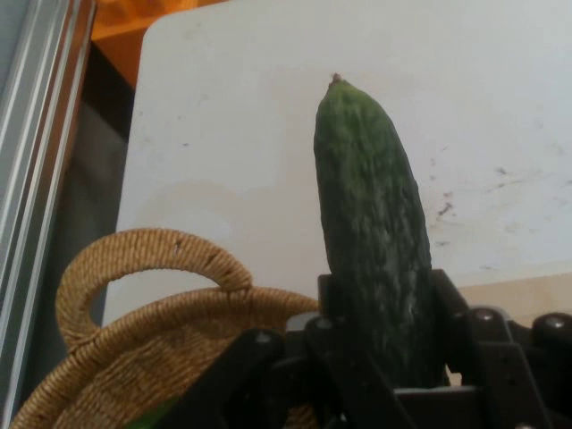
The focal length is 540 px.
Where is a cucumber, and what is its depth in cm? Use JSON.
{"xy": [376, 240], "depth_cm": 15.6}
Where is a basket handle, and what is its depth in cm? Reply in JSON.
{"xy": [134, 250], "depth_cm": 26.2}
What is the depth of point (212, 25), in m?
0.520
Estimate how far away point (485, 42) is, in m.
0.429
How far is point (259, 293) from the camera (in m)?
0.277
